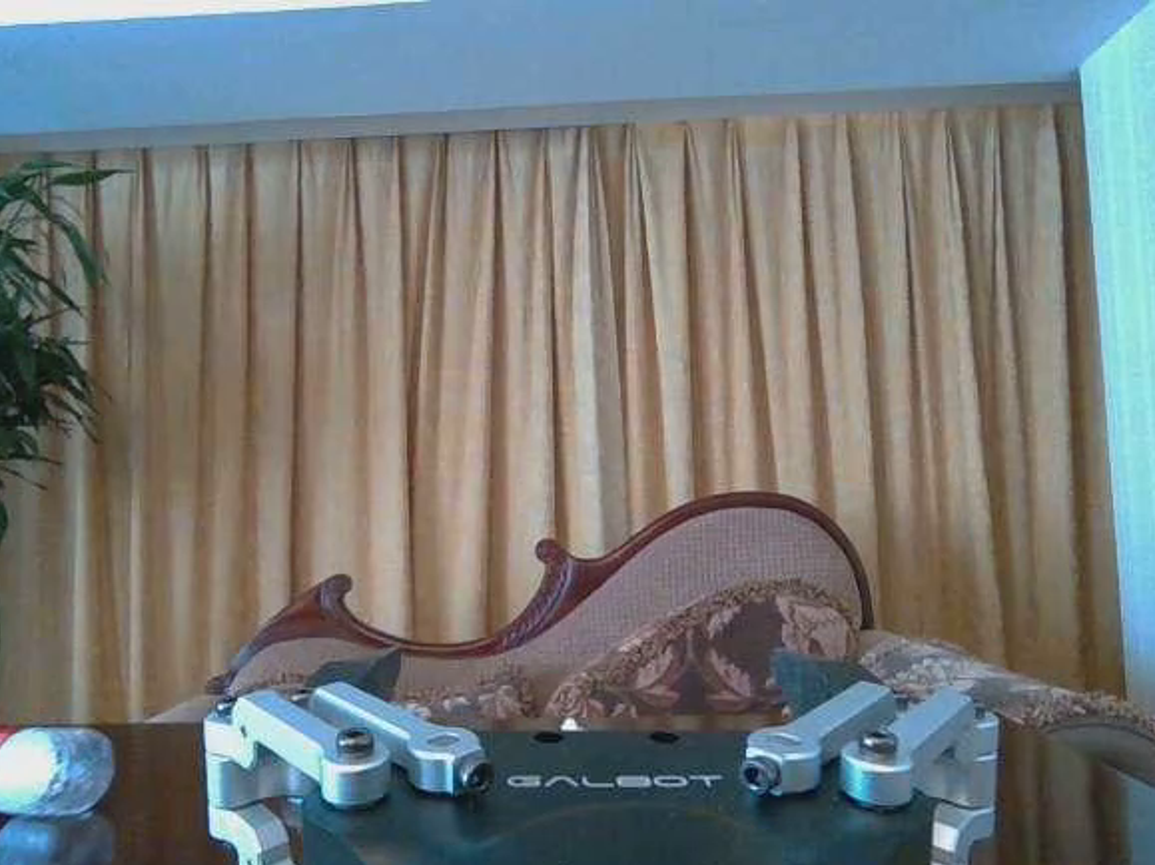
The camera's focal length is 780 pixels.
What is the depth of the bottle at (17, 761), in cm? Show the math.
Physical size ≈ 6.7 cm
Edge pixels: (17, 728), (17, 816)
Size in pixels = 816 - 728 = 88 px
Distance = focal length · physical size / size in pixels = 780 · 6.7 / 88 = 59.4 cm
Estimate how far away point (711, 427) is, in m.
2.613
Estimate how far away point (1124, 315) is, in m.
2.044
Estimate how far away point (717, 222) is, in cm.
264.7
